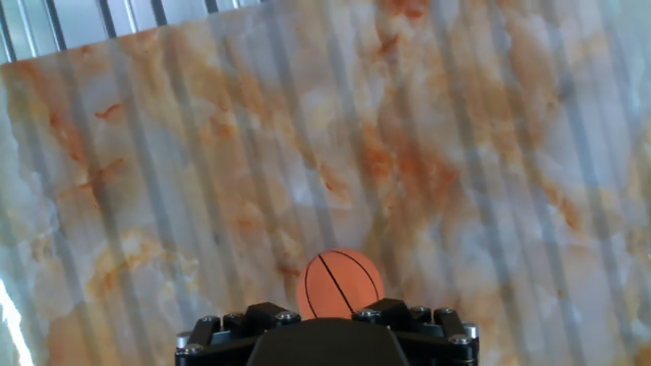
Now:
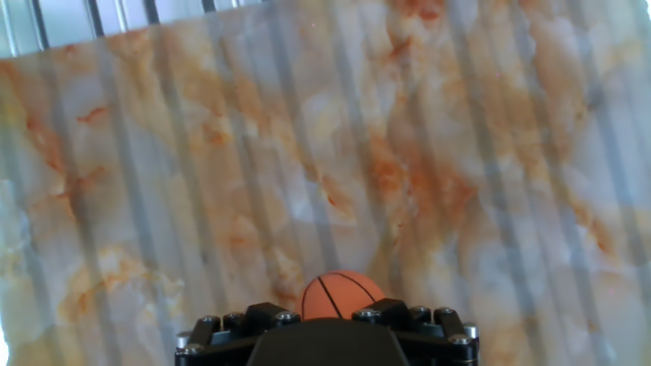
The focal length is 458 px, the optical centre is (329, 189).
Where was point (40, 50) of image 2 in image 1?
[57, 50]
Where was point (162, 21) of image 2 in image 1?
[169, 23]
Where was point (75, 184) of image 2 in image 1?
[97, 175]
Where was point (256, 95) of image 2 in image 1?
[259, 91]
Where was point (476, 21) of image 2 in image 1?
[458, 20]
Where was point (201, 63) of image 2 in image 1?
[208, 62]
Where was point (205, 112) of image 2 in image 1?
[213, 107]
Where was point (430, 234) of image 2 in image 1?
[417, 214]
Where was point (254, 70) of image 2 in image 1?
[256, 68]
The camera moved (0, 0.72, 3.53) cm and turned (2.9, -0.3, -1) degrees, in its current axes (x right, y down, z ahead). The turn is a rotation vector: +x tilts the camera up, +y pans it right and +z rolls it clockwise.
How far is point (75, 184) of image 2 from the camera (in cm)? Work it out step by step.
In image 1: (97, 175)
Lens distortion: small
Without the rotation = (97, 175) rotated by (-2.9, 0.3, 1) degrees = (100, 194)
Disparity in x = 100 - 75 = 25 px
Pixels from centre = 100 - 329 = -229 px
Depth = (focal length · move right - pixels from centre · move ahead) / disparity = (458 · 0 - (-229) · 3.53) / 25 = (0 - (-808.37)) / 25 = 808.37 / 25 = 32.3 cm
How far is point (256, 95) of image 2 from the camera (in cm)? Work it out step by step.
In image 1: (259, 91)
Lens distortion: small
Without the rotation = (259, 91) rotated by (-2.9, 0.3, 1) degrees = (264, 114)
Disparity in y = 114 - 95 = 19 px
Pixels from centre = 114 - 189 = -75 px
Depth = (focal length · move down - pixels from centre · move ahead) / disparity = (458 · 0.72 - (-75) · 3.53) / 19 = (329.76 - (-264.75)) / 19 = 594.51 / 19 = 31.3 cm
